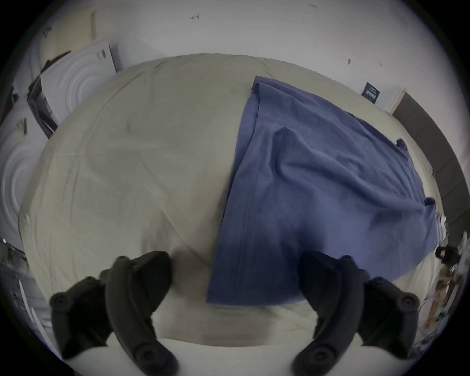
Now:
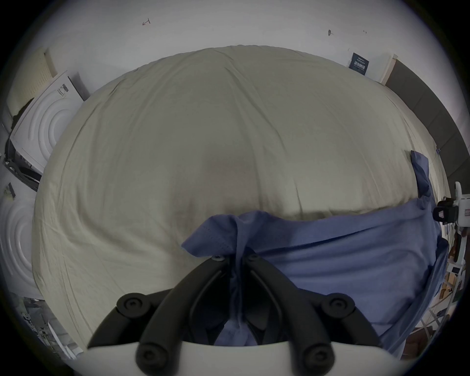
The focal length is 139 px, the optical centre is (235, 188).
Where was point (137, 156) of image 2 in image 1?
[201, 105]
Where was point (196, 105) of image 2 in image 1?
[247, 90]
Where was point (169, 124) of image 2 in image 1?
[227, 95]
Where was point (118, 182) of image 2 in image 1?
[181, 117]
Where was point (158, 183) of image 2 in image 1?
[223, 120]
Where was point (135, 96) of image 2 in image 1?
[188, 76]
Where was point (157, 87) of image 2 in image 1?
[208, 74]
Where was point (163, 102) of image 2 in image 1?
[218, 83]
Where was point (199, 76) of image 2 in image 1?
[244, 75]
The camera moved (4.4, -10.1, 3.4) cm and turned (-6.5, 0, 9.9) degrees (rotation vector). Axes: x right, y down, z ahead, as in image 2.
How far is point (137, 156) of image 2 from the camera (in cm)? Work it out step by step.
In image 1: (201, 105)
Lens distortion: too large to triangulate
Estimated depth ≈ 14.2 cm
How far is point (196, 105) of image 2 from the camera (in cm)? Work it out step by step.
In image 1: (247, 90)
Lens distortion: too large to triangulate
Estimated depth ≈ 17.4 cm
